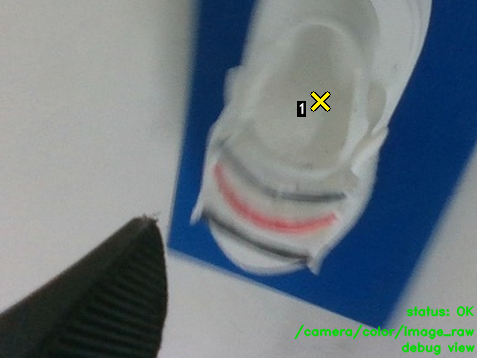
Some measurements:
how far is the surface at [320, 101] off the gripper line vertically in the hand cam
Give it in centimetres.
up by 1.1 centimeters
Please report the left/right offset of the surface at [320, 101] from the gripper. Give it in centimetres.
left by 0.4 centimeters
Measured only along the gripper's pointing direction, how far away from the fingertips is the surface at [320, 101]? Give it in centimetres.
7.5 centimeters
